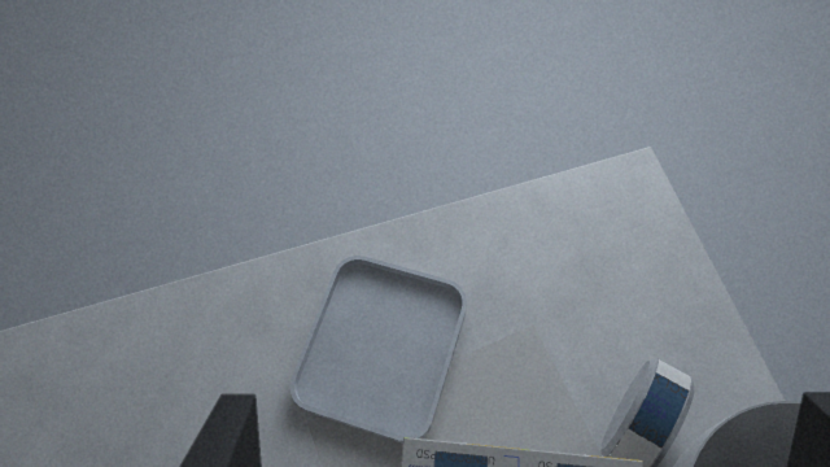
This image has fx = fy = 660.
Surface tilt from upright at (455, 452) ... 90 degrees
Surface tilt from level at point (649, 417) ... 15 degrees
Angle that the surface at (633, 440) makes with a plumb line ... 47 degrees
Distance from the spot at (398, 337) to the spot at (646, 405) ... 21.3 centimetres
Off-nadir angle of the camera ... 25 degrees
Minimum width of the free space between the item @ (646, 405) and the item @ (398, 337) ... 13.1 centimetres
